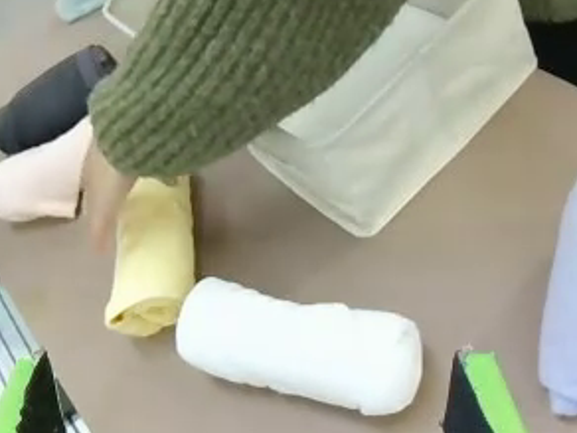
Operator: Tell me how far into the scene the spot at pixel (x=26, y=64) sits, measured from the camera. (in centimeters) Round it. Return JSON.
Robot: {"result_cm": 113}
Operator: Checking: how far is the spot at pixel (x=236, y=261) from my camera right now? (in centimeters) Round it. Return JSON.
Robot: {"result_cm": 75}
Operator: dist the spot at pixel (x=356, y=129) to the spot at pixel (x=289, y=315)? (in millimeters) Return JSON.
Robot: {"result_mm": 166}
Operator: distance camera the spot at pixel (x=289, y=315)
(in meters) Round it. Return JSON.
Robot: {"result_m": 0.60}
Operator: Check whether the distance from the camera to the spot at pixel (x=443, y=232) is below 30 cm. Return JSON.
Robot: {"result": false}
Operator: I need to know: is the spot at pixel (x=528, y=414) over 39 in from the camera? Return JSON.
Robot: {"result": false}
